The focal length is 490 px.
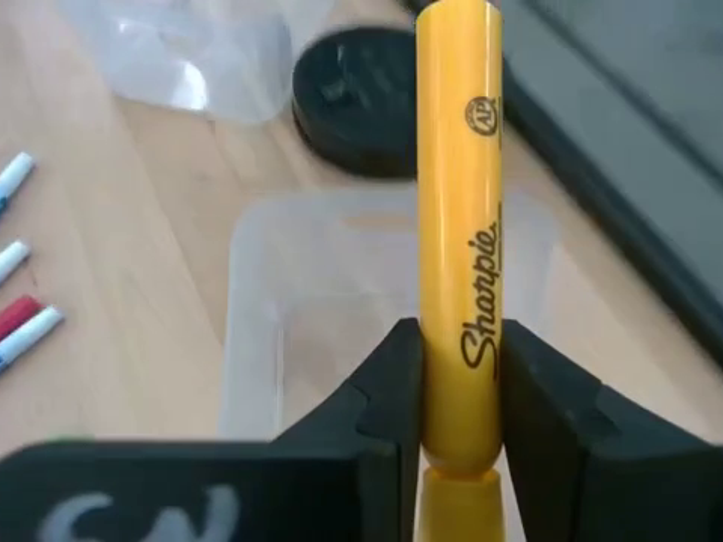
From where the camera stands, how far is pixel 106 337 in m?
0.268

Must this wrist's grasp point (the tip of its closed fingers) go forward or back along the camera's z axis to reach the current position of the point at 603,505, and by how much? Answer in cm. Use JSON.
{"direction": "back", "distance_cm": 5.4}

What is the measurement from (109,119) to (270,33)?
126 millimetres

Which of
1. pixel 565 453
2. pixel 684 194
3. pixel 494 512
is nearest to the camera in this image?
pixel 565 453

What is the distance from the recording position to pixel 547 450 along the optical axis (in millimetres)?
70

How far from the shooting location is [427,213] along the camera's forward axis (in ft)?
0.317

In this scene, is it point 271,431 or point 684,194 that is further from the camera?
point 684,194

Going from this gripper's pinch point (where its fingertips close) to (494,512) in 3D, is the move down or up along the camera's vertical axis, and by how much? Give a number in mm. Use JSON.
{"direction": "down", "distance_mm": 28}

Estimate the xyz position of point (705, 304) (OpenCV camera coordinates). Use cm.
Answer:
(20.5, 2.0, 27.1)

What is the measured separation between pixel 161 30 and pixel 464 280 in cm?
37.6

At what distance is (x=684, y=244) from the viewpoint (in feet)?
4.176

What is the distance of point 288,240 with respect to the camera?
0.990 ft

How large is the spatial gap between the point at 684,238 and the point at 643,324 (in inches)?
49.21

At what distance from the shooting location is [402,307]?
281 mm

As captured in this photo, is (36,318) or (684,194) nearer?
(36,318)

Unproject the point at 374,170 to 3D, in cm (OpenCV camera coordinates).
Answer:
(0.9, -6.5, 31.7)

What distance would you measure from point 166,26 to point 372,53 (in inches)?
6.40

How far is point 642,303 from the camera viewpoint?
288 millimetres

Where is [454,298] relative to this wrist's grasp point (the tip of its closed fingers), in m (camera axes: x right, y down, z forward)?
(-0.004, -0.013, -0.016)

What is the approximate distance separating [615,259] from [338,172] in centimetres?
19.1

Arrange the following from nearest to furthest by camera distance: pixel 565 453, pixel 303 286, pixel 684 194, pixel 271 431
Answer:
pixel 565 453, pixel 271 431, pixel 303 286, pixel 684 194

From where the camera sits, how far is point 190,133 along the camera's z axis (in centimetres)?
33.6

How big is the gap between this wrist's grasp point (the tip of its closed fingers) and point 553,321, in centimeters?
19.5

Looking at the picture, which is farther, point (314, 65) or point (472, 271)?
point (314, 65)

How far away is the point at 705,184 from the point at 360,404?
1.705 m

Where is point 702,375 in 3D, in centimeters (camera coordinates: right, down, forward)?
(19.7, 6.0, 26.2)

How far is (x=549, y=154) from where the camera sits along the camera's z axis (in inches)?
13.20
